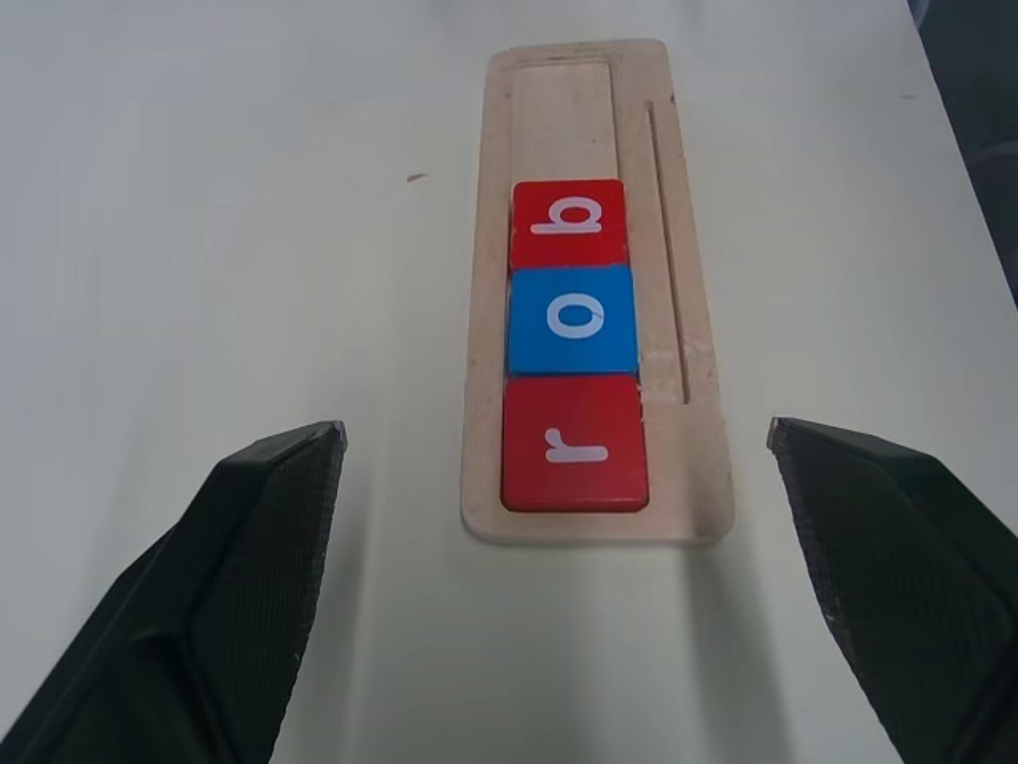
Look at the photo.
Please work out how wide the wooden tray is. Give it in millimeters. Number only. 60
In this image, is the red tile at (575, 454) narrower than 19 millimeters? no
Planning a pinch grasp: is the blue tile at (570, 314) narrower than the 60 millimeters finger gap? yes
